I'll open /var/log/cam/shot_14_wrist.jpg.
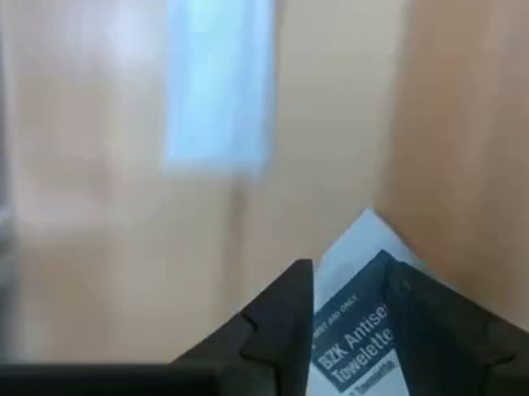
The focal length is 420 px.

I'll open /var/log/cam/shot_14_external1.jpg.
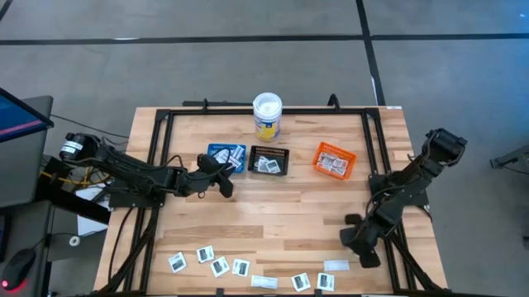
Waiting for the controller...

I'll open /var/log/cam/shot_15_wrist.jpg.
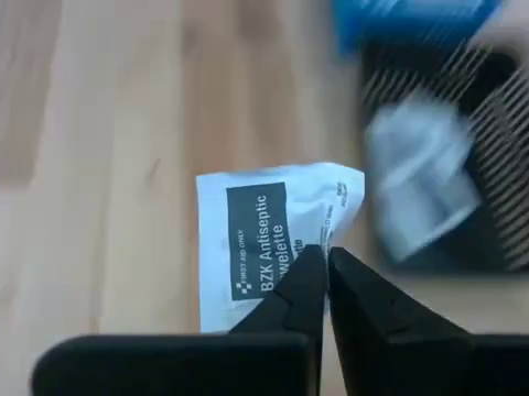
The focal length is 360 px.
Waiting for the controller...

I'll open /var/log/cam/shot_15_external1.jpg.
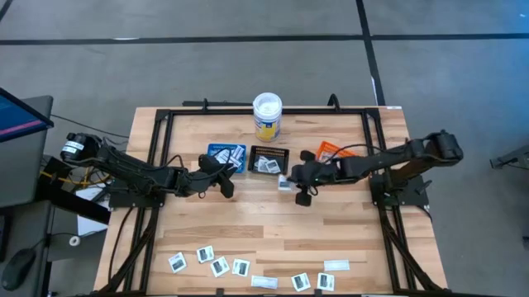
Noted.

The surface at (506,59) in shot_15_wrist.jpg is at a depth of 21.2 centimetres.
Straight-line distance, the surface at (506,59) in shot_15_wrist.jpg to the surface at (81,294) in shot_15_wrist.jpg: 28.4 centimetres.
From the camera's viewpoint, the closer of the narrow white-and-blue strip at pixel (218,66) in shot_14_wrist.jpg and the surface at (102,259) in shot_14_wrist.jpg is the narrow white-and-blue strip at pixel (218,66) in shot_14_wrist.jpg.
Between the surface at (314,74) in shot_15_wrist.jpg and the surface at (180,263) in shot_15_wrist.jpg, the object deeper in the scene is the surface at (314,74) in shot_15_wrist.jpg.
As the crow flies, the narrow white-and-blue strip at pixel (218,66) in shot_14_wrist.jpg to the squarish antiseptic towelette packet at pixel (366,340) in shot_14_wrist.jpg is 7.6 centimetres.
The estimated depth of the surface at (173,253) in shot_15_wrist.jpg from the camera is 20.0 centimetres.
